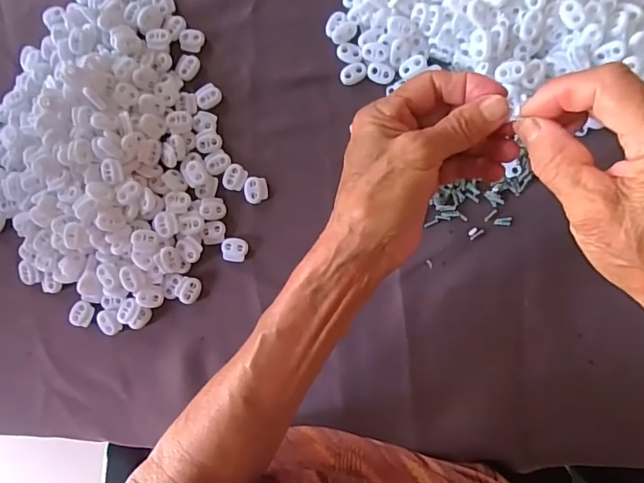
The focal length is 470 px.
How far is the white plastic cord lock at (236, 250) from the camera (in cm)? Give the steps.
Edges: (221, 249), (248, 249)
Real size ≈ 2.3 cm
Apparent size = 248 - 221 = 27 px
Distance = focal length * real size / apparent size = 470 * 2.3 / 27 = 40.0 cm
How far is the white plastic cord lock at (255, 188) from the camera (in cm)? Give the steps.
Edges: (255, 176), (255, 204)
Real size ≈ 2.4 cm
Apparent size = 204 - 176 = 28 px
Distance = focal length * real size / apparent size = 470 * 2.4 / 28 = 40.3 cm
